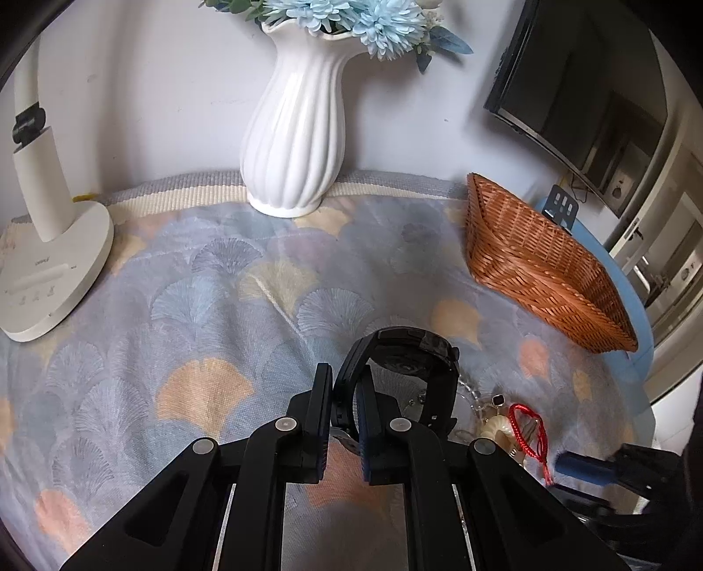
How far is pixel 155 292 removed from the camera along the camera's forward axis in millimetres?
158

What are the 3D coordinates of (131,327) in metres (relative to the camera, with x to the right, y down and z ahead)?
(-0.140, 0.018, 0.137)

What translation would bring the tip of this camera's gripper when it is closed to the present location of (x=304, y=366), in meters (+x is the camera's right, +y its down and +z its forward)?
(-0.024, 0.005, 0.027)

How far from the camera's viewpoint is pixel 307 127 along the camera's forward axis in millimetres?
169

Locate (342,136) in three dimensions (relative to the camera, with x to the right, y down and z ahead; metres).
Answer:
(-0.003, -0.134, 0.194)

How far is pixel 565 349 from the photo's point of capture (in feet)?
0.76

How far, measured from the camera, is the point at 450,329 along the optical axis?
206 millimetres

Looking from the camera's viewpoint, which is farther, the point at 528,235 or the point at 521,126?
the point at 528,235

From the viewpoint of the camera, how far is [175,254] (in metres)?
0.18

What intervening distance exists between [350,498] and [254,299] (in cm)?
13.8

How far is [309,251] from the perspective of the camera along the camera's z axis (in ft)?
0.72

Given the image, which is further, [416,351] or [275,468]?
[416,351]

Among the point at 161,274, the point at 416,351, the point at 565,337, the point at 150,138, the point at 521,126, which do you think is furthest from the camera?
the point at 565,337

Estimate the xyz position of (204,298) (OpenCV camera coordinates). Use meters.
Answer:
(-0.095, -0.001, 0.167)

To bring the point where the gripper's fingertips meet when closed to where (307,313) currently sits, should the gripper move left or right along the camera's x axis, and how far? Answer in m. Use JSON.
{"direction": "left", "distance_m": 0.025}

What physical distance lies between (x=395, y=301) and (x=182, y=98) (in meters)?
0.28

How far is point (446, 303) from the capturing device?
0.22 meters

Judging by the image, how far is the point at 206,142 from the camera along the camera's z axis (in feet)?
0.75

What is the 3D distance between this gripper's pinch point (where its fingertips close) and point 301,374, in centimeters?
3.6

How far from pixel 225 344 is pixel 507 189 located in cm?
56.2

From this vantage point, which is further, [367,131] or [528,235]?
[528,235]

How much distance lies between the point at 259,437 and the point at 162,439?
8.5cm

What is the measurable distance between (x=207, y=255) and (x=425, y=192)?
0.29 m

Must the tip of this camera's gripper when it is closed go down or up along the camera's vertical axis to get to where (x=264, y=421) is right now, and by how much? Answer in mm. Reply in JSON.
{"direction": "down", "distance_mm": 30}

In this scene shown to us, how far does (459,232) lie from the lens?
0.30m

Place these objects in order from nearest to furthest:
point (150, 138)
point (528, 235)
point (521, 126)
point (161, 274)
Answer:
point (161, 274) → point (150, 138) → point (521, 126) → point (528, 235)

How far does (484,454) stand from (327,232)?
21.4 centimetres
